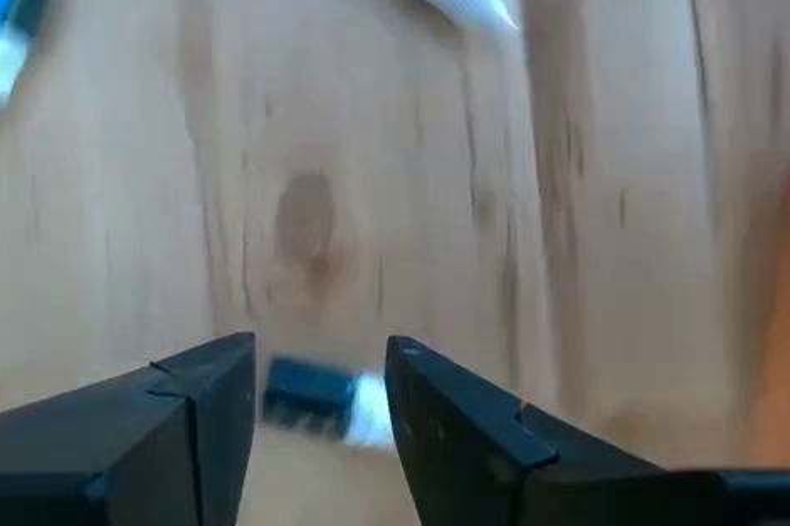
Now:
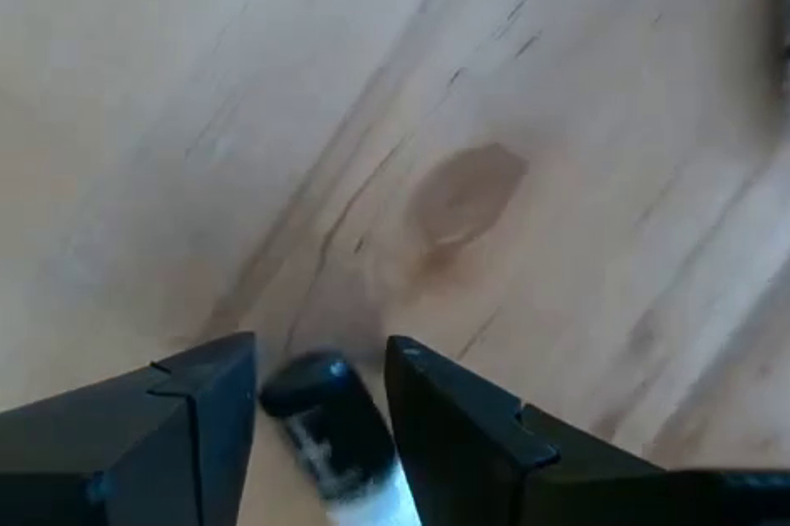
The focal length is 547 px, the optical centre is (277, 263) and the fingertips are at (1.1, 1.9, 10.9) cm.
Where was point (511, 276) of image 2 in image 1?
[372, 243]
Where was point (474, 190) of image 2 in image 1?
[308, 209]
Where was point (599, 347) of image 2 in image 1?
[461, 234]
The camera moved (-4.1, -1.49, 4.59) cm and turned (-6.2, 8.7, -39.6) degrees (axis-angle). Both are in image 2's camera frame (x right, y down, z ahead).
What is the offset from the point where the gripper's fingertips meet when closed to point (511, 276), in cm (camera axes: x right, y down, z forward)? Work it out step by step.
Same point in image 1: (372, 243)
Lens distortion: small
Corrected for the turn = (372, 243) rotated by (6.2, -8.7, 39.6) degrees = (305, 226)
Disparity in x = 305 - 511 = -206 px
Pixels from centre = 305 - 277 = 28 px
Depth = (focal length × move right - pixels from centre × move ahead) / disparity = (547 × (-4.1) - 28 × 4.59) / (-206) = (-2242.7 - 128.52) / (-206) = -2371.22 / (-206) = 11.5 cm
Right of the camera = (x - centre x) × depth / focal length = (511 - 277) × 11.5 / 547 = 4.9 cm
Down from the camera = (y - centre y) × depth / focal length = (276 - 263) × 11.5 / 547 = 0.3 cm
Offset = (right, down, depth) - fingertips = (4.9, 0.3, 11.5) - (1.1, 1.9, 10.9) = (3.8, -1.6, 0.6) cm
Between the fingers? maybe
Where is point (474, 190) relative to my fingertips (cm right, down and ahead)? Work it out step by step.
Same point in image 1: (308, 209)
Lens distortion: small
Corrected for the turn = (308, 209) rotated by (6.2, -8.7, 39.6) degrees = (279, 158)
Disparity in x = 279 - 474 = -195 px
Pixels from centre = 279 - 277 = 2 px
Depth = (focal length × move right - pixels from centre × move ahead) / disparity = (547 × (-4.1) - 2 × 4.59) / (-195) = (-2242.7 - 9.18) / (-195) = -2251.88 / (-195) = 11.5 cm
Right of the camera = (x - centre x) × depth / focal length = (474 - 277) × 11.5 / 547 = 4.1 cm
Down from the camera = (y - centre y) × depth / focal length = (190 - 263) × 11.5 / 547 = -1.5 cm
Offset = (right, down, depth) - fingertips = (4.1, -1.5, 11.5) - (1.1, 1.9, 10.9) = (3.0, -3.4, 0.6) cm
Between the fingers? no
